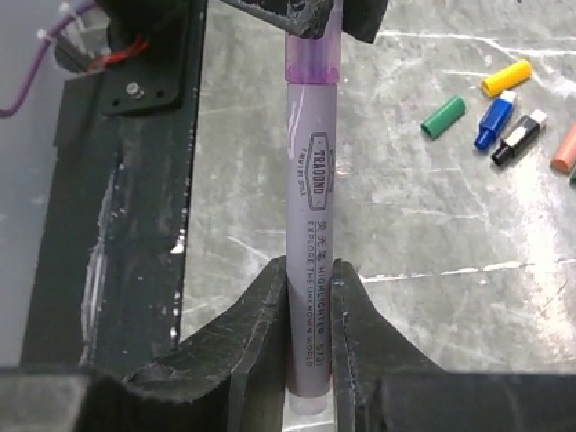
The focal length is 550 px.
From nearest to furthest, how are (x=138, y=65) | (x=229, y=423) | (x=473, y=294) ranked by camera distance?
(x=229, y=423) < (x=473, y=294) < (x=138, y=65)

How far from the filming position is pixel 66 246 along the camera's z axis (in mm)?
410

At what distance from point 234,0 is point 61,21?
45.6 centimetres

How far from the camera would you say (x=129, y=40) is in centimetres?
45.7

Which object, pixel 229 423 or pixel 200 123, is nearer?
pixel 229 423

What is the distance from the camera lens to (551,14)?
35.2 centimetres

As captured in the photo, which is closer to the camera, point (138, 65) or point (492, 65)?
point (492, 65)

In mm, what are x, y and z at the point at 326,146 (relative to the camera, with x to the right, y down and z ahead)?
(9, -15, 118)

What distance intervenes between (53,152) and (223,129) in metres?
0.15

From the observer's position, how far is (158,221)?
39.4 cm

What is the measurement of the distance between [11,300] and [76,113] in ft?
0.51

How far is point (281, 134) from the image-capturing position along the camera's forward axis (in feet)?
1.28

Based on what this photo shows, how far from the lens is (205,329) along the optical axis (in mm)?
97

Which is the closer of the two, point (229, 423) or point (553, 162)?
point (229, 423)

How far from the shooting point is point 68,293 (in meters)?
0.39

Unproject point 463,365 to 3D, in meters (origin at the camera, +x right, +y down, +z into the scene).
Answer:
(0.097, 0.082, 0.294)

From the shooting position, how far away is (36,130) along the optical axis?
1.533 feet

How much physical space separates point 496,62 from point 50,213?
13.55 inches

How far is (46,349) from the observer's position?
1.255ft

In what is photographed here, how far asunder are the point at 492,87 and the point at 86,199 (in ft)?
0.99

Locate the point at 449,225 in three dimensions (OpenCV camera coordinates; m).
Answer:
(0.098, 0.006, 0.324)

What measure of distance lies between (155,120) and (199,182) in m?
0.07

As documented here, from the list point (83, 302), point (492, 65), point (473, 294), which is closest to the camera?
point (473, 294)
